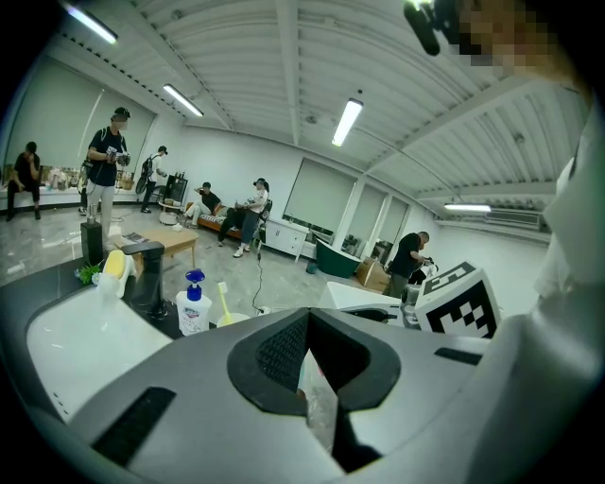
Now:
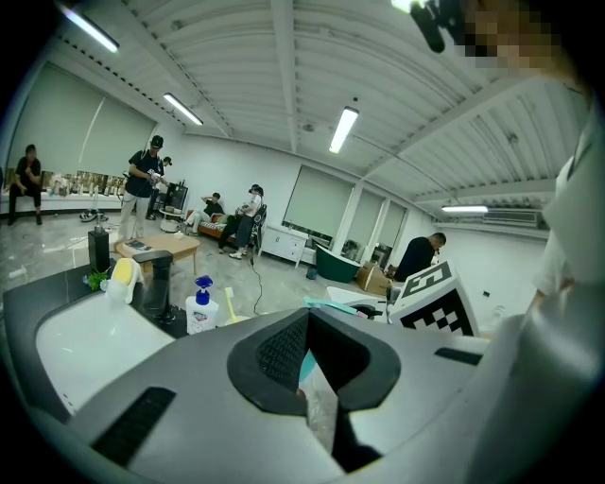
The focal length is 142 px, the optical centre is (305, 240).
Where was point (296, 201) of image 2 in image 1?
[297, 195]
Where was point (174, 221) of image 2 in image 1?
[173, 214]
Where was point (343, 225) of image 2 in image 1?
[344, 220]
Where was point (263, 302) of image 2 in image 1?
[261, 296]
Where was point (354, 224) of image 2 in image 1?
[355, 219]
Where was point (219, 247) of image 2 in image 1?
[219, 240]
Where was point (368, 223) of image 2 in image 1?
[369, 218]
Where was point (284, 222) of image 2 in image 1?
[284, 216]
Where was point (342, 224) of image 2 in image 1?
[343, 219]
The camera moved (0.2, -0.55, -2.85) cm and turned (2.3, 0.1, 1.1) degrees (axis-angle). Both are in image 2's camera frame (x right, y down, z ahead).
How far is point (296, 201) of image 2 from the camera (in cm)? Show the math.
Same point in image 1: (297, 195)
Lens distortion: small
Without the rotation = (297, 195) rotated by (-2.3, -0.1, -1.1) degrees = (296, 201)
Disparity in x = 296 − 296 = 0 px, too small to triangulate
Estimated depth ≈ 359.5 cm
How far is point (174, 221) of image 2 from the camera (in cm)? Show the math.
Same point in image 1: (173, 214)
Lens distortion: too large to triangulate
Estimated depth ≈ 247.5 cm
